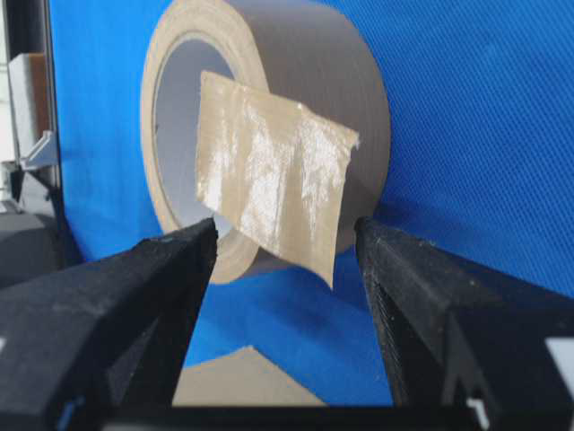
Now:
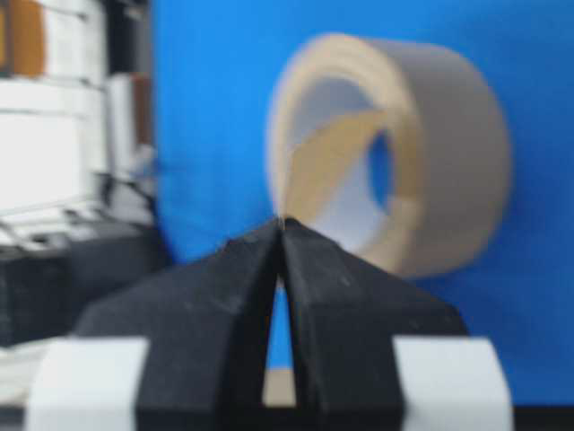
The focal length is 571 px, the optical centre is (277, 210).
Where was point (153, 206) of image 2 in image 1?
[59, 197]
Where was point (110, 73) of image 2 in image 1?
[11, 53]
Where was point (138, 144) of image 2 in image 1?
[40, 130]
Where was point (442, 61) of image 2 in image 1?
[306, 15]
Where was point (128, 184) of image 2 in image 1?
[33, 173]
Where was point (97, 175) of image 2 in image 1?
[3, 164]
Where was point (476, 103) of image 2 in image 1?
[346, 64]
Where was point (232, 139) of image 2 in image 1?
[126, 120]
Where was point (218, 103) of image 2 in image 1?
[110, 81]
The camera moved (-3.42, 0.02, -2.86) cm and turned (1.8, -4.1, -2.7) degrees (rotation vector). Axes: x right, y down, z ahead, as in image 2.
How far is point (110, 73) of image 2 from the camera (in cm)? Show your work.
In image 1: (11, 53)
Lens distortion: small
With the camera's turn undone = (11, 53) rotated by (-1.8, 4.1, 2.7) degrees = (68, 66)
Parallax in x = 68 − 110 = -42 px
Pixels from centre = 68 − 277 = -209 px
Depth = (focal length × move right − pixels from centre × move ahead) ÷ parallax = (571 × (-3.42) − (-209) × (-2.86)) ÷ (-42) = (-1952.82 − 597.74) ÷ (-42) = -2550.56 ÷ (-42) = 60.7 cm
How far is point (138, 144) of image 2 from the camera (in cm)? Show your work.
In image 1: (40, 130)
Lens distortion: small
With the camera's turn undone = (40, 130) rotated by (-1.8, 4.1, 2.7) degrees = (91, 140)
Parallax in x = 91 − 138 = -47 px
Pixels from centre = 91 − 277 = -186 px
Depth = (focal length × move right − pixels from centre × move ahead) ÷ parallax = (571 × (-3.42) − (-186) × (-2.86)) ÷ (-47) = (-1952.82 − 531.96) ÷ (-47) = -2484.78 ÷ (-47) = 52.9 cm
